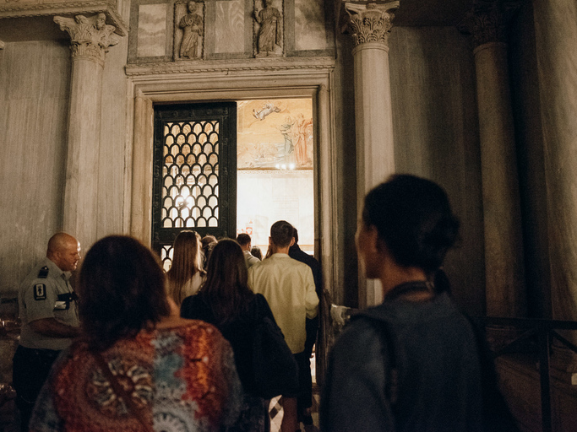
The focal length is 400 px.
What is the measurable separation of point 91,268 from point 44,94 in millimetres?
5729

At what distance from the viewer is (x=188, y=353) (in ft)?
4.30

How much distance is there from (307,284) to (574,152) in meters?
2.59

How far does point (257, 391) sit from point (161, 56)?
5151 mm

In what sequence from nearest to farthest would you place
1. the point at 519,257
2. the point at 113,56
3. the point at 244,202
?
the point at 519,257 → the point at 113,56 → the point at 244,202

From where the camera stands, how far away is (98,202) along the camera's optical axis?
18.0 feet

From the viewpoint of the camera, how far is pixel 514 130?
4.96 meters

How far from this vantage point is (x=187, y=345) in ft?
4.32

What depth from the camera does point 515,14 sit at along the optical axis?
511 cm

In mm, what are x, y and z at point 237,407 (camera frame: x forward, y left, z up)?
(1479, 189, -711)

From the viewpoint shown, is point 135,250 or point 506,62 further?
point 506,62

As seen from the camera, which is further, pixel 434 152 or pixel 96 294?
pixel 434 152

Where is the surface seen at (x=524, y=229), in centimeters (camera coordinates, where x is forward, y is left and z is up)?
(499, -288, -17)

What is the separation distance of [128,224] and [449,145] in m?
4.52

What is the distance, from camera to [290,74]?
18.2 ft

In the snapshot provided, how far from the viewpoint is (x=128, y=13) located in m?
5.85

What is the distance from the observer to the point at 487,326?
479 cm

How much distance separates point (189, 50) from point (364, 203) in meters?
5.37

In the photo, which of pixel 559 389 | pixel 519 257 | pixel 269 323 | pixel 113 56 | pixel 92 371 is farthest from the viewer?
pixel 113 56

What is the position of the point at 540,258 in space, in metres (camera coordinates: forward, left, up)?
(4.70, -2.90, -0.49)

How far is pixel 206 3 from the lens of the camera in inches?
229

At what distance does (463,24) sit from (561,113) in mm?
2413

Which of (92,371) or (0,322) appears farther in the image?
(0,322)
